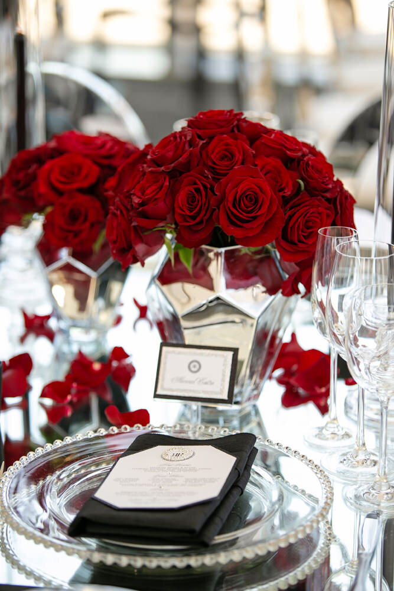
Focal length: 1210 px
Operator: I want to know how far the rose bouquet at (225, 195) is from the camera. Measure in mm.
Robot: 1320
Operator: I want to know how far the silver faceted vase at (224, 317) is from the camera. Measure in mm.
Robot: 1404
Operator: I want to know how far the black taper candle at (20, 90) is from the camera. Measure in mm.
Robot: 2042
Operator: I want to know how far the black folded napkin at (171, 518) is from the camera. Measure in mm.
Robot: 1064
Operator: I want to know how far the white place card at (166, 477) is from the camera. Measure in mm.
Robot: 1127
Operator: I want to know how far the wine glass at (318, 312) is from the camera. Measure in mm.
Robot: 1314
